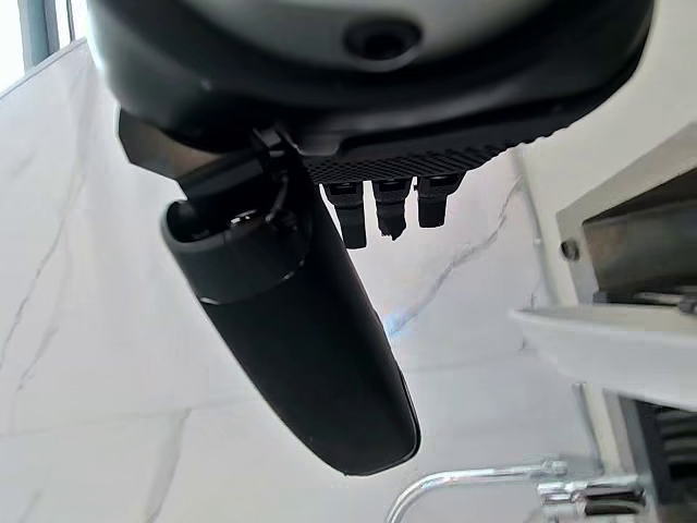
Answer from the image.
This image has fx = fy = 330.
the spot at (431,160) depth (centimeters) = 7.1
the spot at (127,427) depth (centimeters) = 64.1
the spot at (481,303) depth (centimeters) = 49.4
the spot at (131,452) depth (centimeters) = 63.6
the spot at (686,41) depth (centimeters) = 17.1
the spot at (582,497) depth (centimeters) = 33.7
